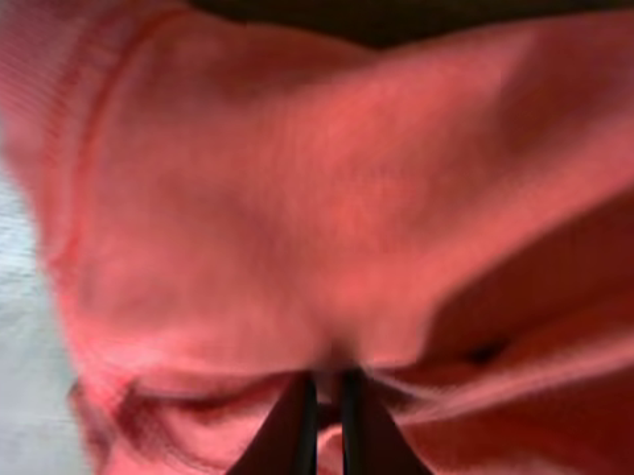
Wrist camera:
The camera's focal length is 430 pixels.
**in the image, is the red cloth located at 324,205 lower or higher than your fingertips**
higher

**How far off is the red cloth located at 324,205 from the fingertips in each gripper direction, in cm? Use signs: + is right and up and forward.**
[-0.1, +3.7, +1.8]

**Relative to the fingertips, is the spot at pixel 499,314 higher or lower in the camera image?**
higher

